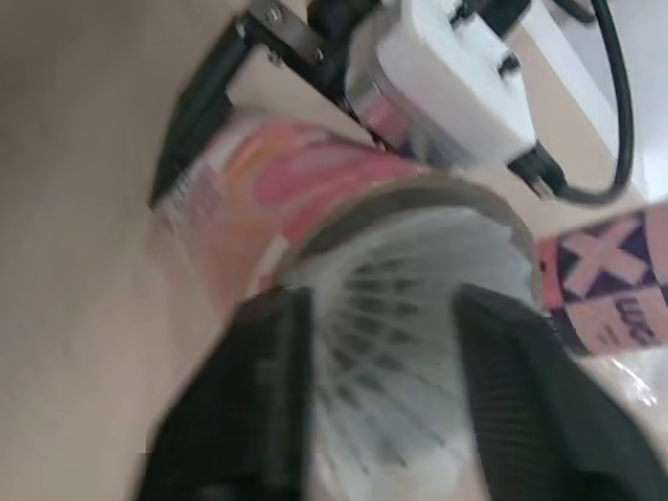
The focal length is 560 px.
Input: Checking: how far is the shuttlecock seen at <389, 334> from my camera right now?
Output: ~0.12 m
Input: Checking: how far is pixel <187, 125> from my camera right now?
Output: ~0.19 m
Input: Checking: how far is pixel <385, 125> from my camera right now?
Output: ~0.14 m
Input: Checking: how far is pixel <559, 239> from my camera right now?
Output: ~0.27 m
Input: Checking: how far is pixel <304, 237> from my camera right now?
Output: ~0.10 m
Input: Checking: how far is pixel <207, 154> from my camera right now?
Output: ~0.18 m
